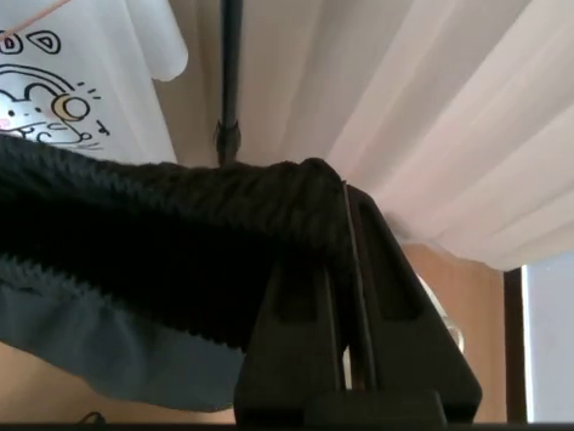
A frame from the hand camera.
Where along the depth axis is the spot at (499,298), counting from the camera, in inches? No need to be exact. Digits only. 54
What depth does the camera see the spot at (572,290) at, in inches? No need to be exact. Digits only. 43
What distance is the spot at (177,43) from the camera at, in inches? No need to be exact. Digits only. 24
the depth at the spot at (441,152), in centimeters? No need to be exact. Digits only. 85
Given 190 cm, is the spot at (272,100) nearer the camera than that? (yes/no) yes
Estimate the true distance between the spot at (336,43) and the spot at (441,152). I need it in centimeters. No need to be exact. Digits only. 35
